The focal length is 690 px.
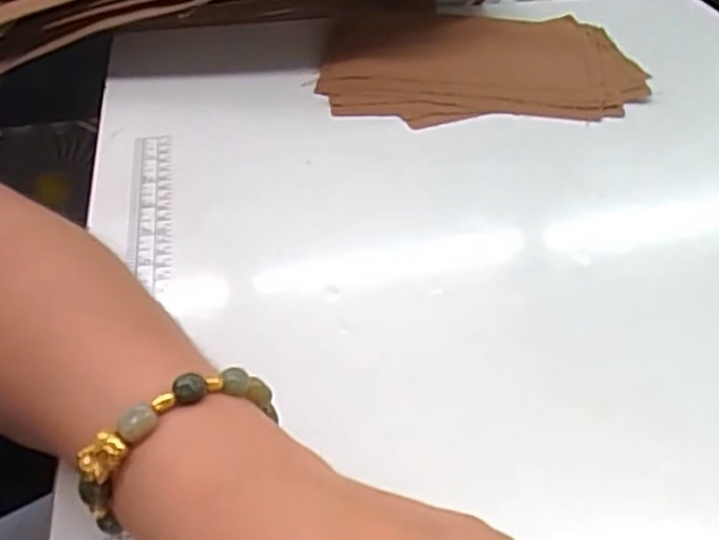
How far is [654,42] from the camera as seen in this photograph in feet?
1.749

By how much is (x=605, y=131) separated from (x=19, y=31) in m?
0.425

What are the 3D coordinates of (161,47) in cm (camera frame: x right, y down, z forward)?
(-16.7, -18.8, 57.0)

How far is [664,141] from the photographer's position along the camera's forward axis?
477mm

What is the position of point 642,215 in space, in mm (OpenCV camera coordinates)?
(207, -40, 499)

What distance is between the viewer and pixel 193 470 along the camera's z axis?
206mm

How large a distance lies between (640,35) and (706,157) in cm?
13.6

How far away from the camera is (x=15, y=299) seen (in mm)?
252

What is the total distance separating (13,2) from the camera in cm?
49.2

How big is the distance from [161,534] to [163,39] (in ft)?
1.545

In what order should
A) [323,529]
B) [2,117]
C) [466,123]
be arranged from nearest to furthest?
[323,529], [466,123], [2,117]

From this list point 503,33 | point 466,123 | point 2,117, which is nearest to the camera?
point 466,123

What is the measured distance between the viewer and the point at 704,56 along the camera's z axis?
50.8 centimetres

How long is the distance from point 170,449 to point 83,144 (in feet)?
2.317

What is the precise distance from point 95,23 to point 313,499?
421 mm

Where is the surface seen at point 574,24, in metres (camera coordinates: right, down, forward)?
(0.181, -0.206, 0.568)

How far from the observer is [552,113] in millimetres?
480

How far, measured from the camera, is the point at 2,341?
248 mm

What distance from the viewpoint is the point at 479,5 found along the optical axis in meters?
0.626

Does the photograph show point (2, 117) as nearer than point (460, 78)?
No

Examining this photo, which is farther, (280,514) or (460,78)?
(460,78)

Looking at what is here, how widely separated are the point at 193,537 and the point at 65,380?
78mm

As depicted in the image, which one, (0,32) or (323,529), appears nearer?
(323,529)
